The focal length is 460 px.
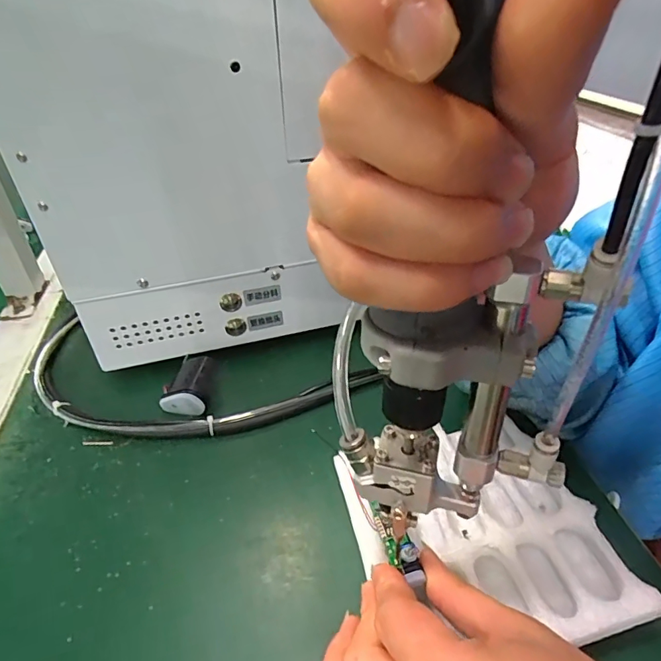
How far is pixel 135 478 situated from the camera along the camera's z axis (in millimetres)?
310

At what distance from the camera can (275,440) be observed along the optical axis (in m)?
0.335

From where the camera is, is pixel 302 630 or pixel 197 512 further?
pixel 197 512

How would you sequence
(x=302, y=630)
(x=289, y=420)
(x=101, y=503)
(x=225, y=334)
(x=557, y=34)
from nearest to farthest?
(x=557, y=34)
(x=302, y=630)
(x=101, y=503)
(x=289, y=420)
(x=225, y=334)

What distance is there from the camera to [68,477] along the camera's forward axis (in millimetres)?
313

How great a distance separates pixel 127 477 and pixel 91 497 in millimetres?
24

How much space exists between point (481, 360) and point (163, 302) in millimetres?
283

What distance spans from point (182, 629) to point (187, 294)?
0.222 metres

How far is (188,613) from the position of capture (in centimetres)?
24.1

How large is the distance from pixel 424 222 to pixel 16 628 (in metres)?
0.288

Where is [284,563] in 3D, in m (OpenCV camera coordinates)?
(-0.026, 0.133, 0.262)

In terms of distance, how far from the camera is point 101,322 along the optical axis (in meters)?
0.353

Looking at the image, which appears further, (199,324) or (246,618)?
(199,324)

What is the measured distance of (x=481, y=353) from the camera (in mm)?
137

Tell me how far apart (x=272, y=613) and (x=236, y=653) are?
0.080 ft

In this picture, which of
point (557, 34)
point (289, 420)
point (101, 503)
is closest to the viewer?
point (557, 34)

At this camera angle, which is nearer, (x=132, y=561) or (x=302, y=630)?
(x=302, y=630)

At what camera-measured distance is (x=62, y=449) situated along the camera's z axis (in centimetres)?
33.3

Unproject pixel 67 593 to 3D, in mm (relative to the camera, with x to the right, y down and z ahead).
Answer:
(-144, 144, 251)

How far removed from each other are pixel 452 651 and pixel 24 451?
31.8 centimetres

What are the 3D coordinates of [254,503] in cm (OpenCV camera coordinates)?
(-4.9, 11.1, 29.5)

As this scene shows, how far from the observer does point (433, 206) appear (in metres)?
0.107

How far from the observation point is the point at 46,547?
0.275 metres
